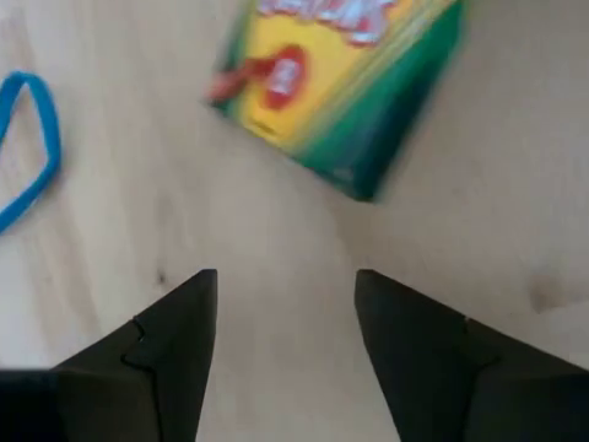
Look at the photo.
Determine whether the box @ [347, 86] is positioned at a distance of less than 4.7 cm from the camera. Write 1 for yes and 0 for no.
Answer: 0
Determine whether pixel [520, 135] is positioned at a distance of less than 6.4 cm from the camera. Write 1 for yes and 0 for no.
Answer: 0
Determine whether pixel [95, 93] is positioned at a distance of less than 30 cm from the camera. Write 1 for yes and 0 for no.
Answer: 1
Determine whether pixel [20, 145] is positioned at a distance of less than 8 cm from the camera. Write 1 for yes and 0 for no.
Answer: 0
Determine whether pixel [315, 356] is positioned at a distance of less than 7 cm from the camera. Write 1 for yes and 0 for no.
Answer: 0
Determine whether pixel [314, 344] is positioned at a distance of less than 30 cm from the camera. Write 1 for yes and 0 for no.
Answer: 1
